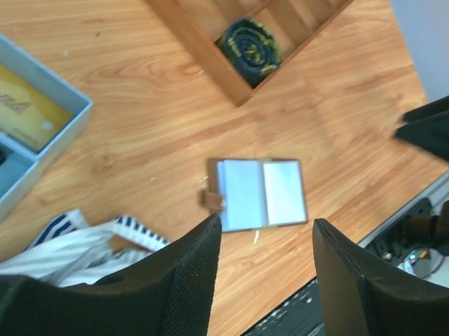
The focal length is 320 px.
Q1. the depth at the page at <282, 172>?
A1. 48.3 centimeters.

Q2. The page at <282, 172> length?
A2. 9.3 centimeters.

